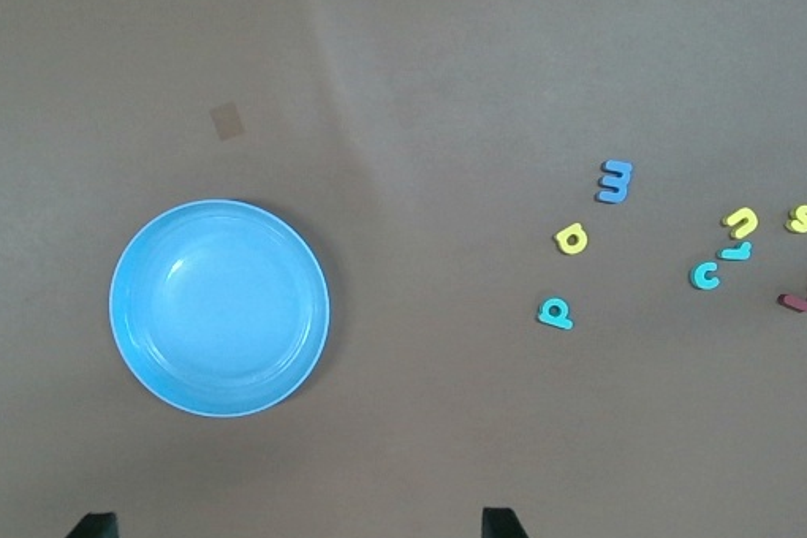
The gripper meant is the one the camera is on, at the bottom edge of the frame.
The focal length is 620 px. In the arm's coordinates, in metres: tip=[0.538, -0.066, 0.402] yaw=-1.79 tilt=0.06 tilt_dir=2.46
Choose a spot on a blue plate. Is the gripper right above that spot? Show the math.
Blue plate: pixel (219, 299)
Spot straight below the gripper: (343, 293)
Offset right in the picture ≈ -0.115 m
Offset up in the picture ≈ -0.004 m
Picture right, in the arm's axes = (cos(yaw), sin(yaw)) = (cos(-1.79), sin(-1.79)) = (-0.217, -0.976)
Picture up, in the arm's axes = (-sin(yaw), cos(yaw)) = (0.976, -0.217)
Move = offset right * picture right + offset up * picture up = -0.115 * (-0.217, -0.976) + (-0.004) * (0.976, -0.217) = (0.021, 0.113) m
New position = tip + move = (0.538, -0.066) + (0.021, 0.113) = (0.559, 0.047) m
Length of the move = sqrt(0.021^2 + 0.113^2) = 0.115 m
Lined up (within 0.02 m)? 0.115 >= 0.02, so no
